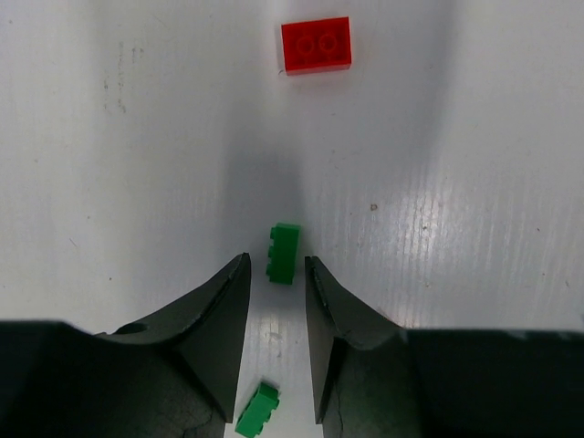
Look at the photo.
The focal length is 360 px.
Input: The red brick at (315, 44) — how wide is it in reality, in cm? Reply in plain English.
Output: Maybe 2.4 cm.
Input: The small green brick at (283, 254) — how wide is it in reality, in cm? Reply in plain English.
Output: Maybe 1.2 cm.
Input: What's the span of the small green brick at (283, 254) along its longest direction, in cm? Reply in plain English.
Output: Estimated 2.6 cm.
